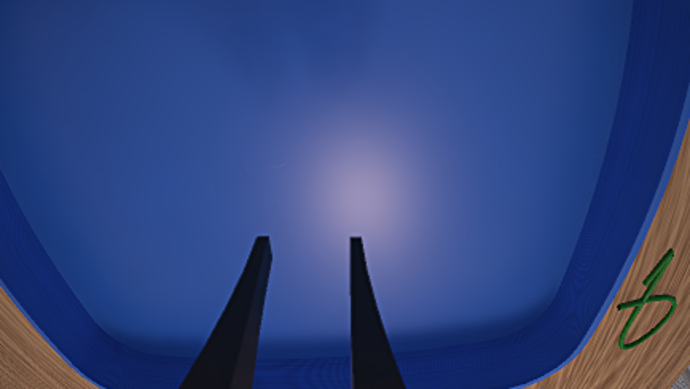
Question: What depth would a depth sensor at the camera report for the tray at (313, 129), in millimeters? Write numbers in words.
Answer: one hundred forty millimetres

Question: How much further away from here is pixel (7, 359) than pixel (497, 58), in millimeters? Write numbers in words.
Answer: one hundred fifty-two millimetres

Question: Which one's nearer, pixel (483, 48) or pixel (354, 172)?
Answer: pixel (483, 48)

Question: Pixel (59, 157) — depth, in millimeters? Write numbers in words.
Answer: one hundred forty-two millimetres

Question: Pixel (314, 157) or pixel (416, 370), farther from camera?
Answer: pixel (416, 370)

